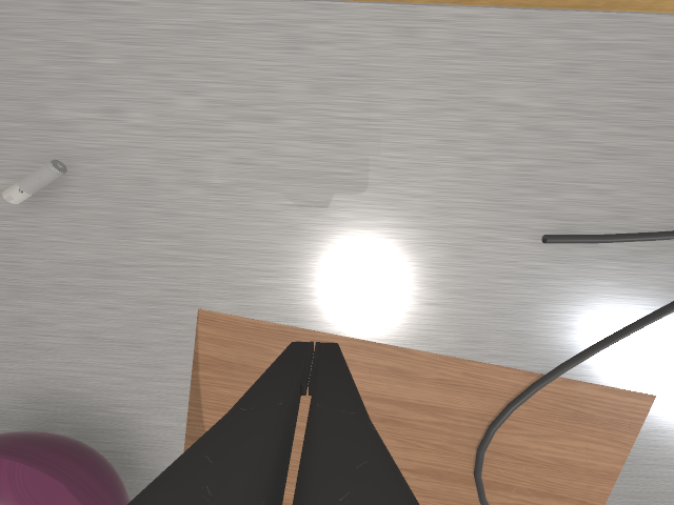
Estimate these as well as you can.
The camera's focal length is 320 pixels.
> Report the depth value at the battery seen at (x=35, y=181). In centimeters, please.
21.1 centimeters
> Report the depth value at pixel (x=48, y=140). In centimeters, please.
21.5 centimeters
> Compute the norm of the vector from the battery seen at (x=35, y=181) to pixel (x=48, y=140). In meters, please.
0.030 meters
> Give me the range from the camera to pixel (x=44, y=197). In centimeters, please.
22.4 centimeters
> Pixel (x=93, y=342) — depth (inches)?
9.7 inches
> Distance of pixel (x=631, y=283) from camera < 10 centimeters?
No
